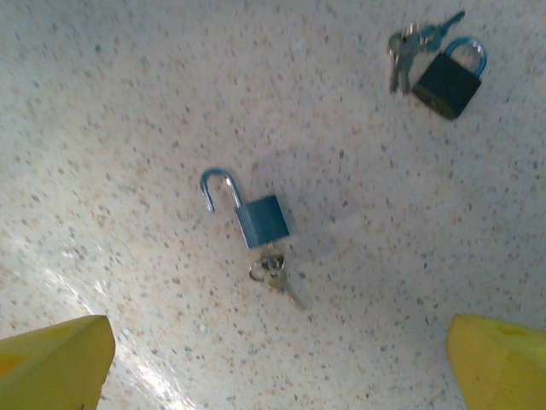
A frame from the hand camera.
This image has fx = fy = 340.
**Looking at the padlock @ (446, 87), how wide is it?**
31 mm

**Between the padlock @ (446, 87) and the silver key @ (404, 47), how far is it?**
37 mm

